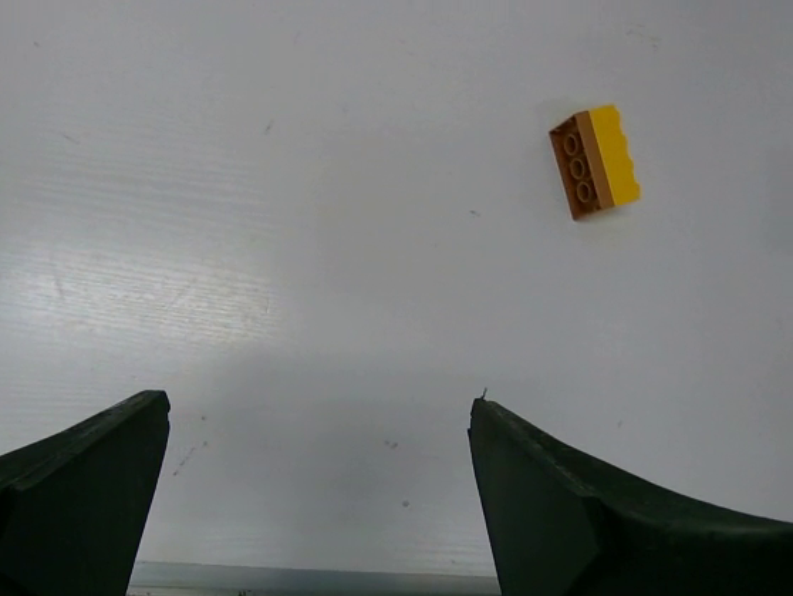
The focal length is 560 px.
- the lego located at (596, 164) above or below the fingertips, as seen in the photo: above
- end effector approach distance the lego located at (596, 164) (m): 0.230
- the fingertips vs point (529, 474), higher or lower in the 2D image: higher
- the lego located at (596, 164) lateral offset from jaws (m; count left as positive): -0.167
